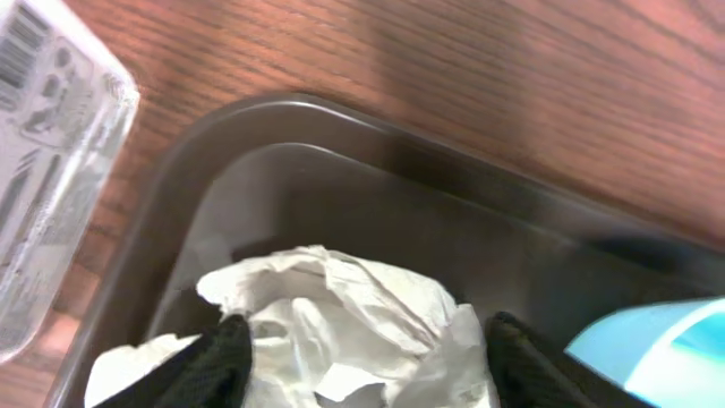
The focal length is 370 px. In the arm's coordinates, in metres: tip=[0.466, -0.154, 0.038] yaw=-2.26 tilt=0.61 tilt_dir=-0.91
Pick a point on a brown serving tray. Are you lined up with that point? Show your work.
Brown serving tray: pixel (374, 136)
Where the gripper would land, going straight down: (354, 324)
Offset right in the picture ≈ 0.008 m
Offset up in the picture ≈ 0.065 m
Picture right, in the arm's axes = (cos(yaw), sin(yaw)) = (cos(-2.26), sin(-2.26)) = (-0.636, -0.772)
Picture up, in the arm's axes = (-sin(yaw), cos(yaw)) = (0.772, -0.636)
Move = offset right · picture right + offset up · picture up = 0.008 · (-0.636, -0.772) + 0.065 · (0.772, -0.636) = (0.045, -0.048) m
New position = tip + move = (0.466, -0.154) + (0.045, -0.048) = (0.511, -0.202) m
Length of the move = √(0.045² + (-0.048)²) = 0.066 m
Lined up (within 0.02 m)? 0.066 ≥ 0.02, so no
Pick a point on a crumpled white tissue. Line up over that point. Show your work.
Crumpled white tissue: pixel (341, 299)
Where the gripper would land, going straight down: (354, 324)
Offset right in the picture ≈ -0.004 m
Offset up in the picture ≈ 0.007 m
Picture right, in the arm's axes = (cos(yaw), sin(yaw)) = (cos(-2.26), sin(-2.26)) = (-0.636, -0.772)
Picture up, in the arm's axes = (-sin(yaw), cos(yaw)) = (0.772, -0.636)
Move = offset right · picture right + offset up · picture up = -0.004 · (-0.636, -0.772) + 0.007 · (0.772, -0.636) = (0.008, -0.001) m
New position = tip + move = (0.466, -0.154) + (0.008, -0.001) = (0.474, -0.155) m
Length of the move = √(0.008² + (-0.001)²) = 0.008 m
Lined up before the move (within 0.02 m)? 0.008 < 0.02, so yes
